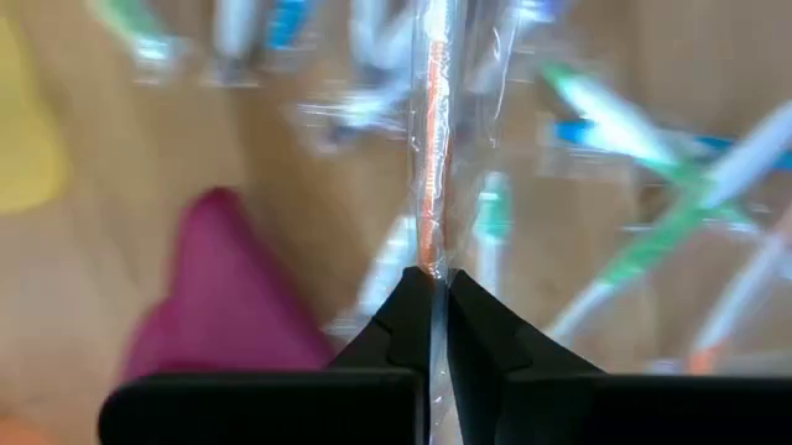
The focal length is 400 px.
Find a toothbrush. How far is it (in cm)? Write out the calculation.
Location: (749, 282)
Edges: (731, 282), (756, 298)
Apparent span = √((756 - 731)² + (298 - 282)²) = 30 px
True span ≈ 1.4 cm
Distance = focal length × true span / apparent span = 400 × 1.4 / 30 = 18.7 cm
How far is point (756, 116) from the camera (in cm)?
18.3
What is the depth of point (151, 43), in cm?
16.6
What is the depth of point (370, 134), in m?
0.179
